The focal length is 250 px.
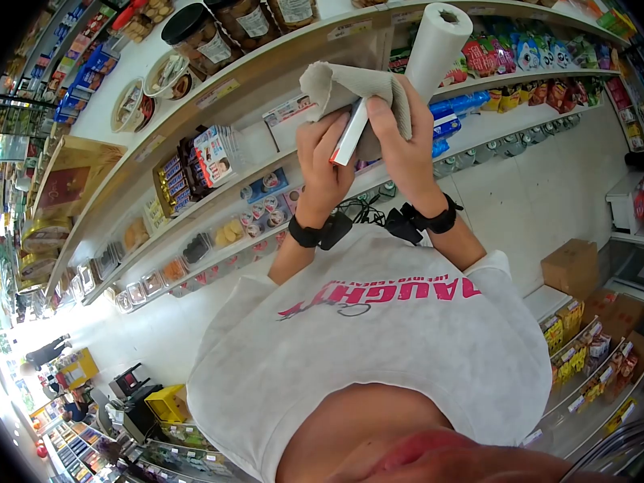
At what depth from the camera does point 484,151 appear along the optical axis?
1248 mm

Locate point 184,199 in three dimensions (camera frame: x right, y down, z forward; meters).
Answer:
(-0.469, -0.144, 0.740)

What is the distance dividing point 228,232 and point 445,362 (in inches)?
43.45

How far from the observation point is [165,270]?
4.028 feet

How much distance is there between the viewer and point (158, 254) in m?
1.320

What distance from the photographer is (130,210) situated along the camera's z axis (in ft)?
2.600

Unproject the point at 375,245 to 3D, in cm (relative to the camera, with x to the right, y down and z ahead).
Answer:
(9.8, 0.7, 45.0)

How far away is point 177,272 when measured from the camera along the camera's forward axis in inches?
47.50

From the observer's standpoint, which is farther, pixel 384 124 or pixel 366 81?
pixel 384 124

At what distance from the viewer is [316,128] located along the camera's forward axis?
0.776 ft

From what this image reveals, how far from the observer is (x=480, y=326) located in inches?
8.50

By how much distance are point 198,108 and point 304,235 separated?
39.1 cm

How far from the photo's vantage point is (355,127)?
20.5cm

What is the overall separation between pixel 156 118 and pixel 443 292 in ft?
2.250

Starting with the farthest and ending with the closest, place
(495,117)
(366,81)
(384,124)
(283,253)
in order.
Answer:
(495,117) > (283,253) > (384,124) > (366,81)

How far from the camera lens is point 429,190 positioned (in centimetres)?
24.4

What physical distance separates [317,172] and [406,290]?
178 mm

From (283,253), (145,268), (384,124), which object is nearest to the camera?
(384,124)

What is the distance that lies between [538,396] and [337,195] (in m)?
0.328

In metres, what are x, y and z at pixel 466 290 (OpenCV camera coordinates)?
(0.180, 0.061, 0.267)

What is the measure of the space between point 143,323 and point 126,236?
5.952 ft
